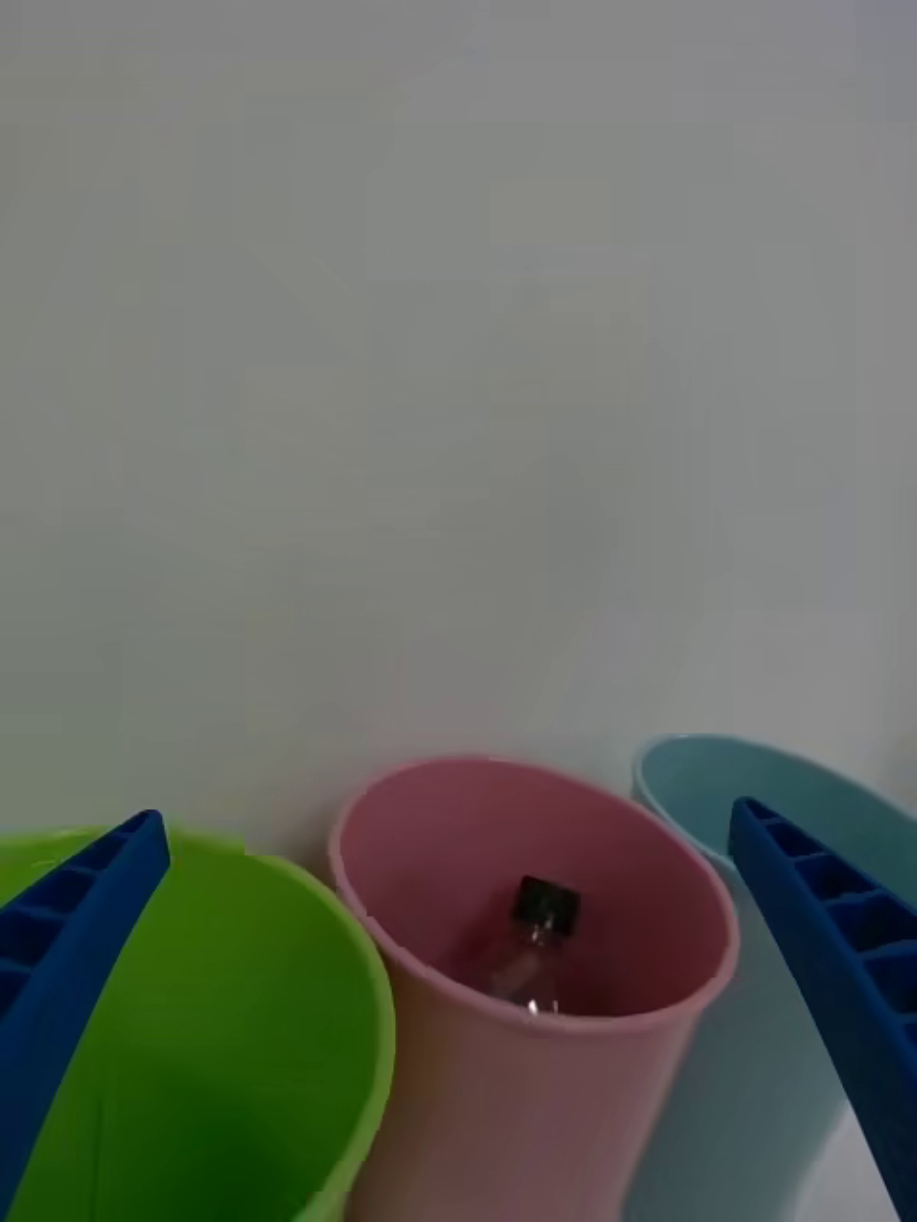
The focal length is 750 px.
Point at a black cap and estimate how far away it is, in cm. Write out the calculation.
Position in the image: (564, 923)
Edge pixels: (540, 926), (554, 884)
Size in pixels = sqrt((554 - 540)^2 + (926 - 884)^2) = 44 px
True size ≈ 2.0 cm
Distance from the camera = focal length * true size / size in pixels = 750 * 2.0 / 44 = 34.1 cm
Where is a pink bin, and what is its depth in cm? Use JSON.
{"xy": [476, 1110], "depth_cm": 24.8}
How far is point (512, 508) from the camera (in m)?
0.35
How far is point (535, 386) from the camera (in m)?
0.34
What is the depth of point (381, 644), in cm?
33.8
